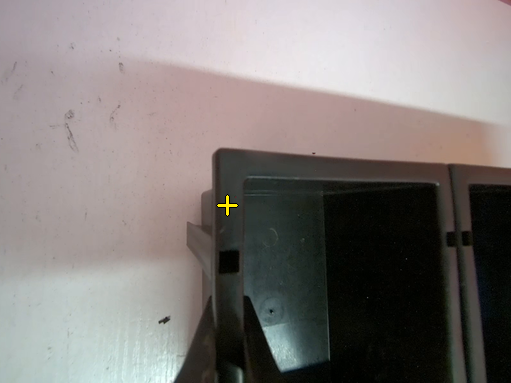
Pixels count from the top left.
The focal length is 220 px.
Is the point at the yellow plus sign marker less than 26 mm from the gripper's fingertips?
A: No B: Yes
A
